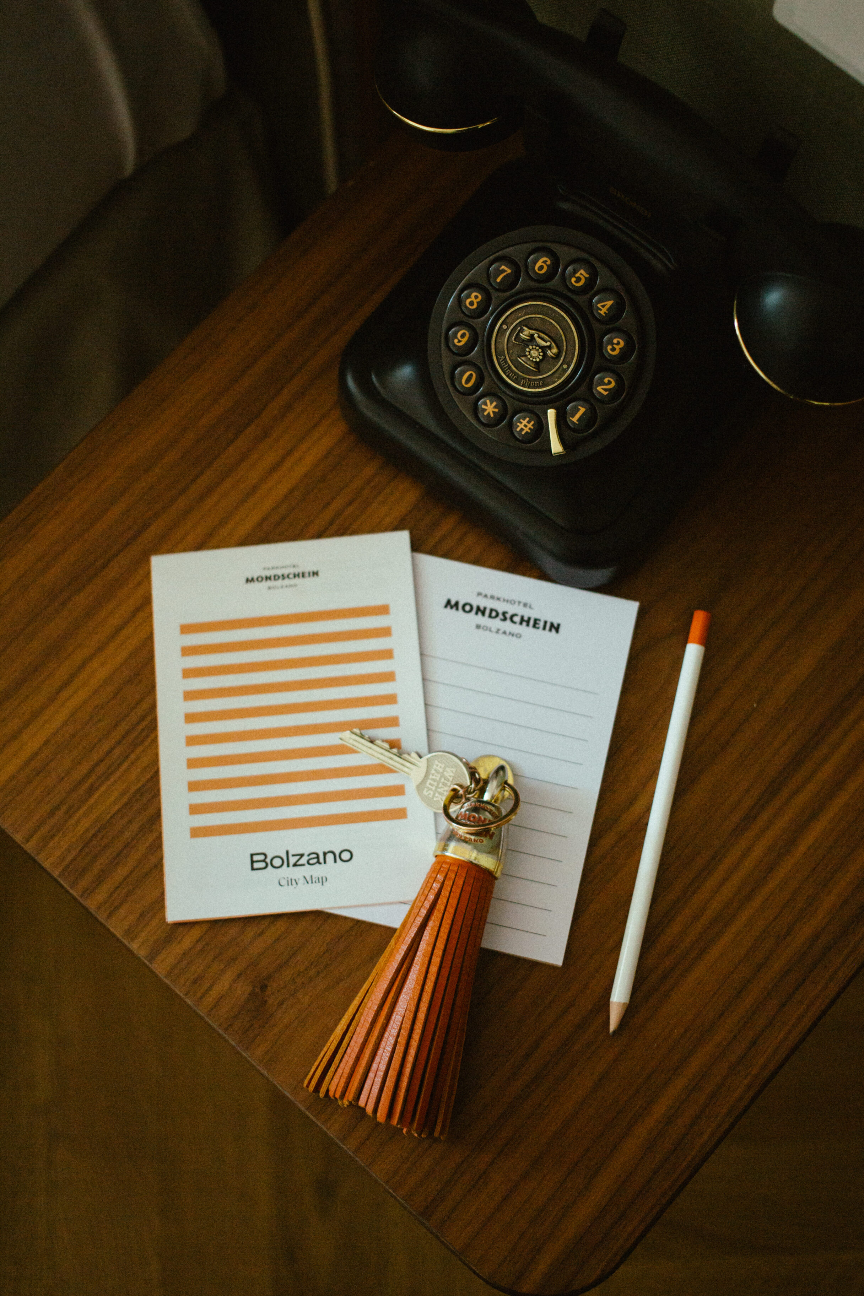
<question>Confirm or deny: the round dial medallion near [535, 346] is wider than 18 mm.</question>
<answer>yes</answer>
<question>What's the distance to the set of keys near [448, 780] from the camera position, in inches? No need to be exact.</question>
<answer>22</answer>
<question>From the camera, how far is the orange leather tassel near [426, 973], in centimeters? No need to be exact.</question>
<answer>52</answer>
